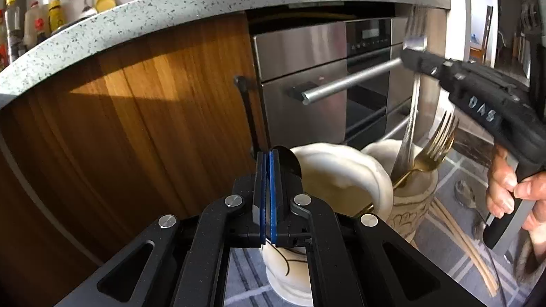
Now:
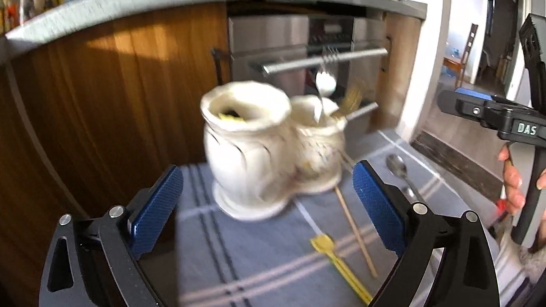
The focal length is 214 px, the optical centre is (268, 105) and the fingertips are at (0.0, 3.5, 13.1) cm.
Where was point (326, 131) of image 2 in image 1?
[421, 196]
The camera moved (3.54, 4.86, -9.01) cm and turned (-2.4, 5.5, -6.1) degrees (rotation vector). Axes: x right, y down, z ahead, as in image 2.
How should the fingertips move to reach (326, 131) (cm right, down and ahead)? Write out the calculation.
In image 1: (421, 196)
Lens distortion: too large to triangulate
Depth ≈ 22.4 cm
Right of the camera = (x − centre x) × depth / focal length = (326 − 268) × 22.4 / 214 = 6.1 cm
Down from the camera = (y − centre y) × depth / focal length = (131 − 105) × 22.4 / 214 = 2.7 cm
Offset = (right, down, depth) − fingertips = (6.1, 2.7, 22.4) − (0.0, 3.5, 13.1) = (6.1, -0.8, 9.3) cm
Between the fingers? no
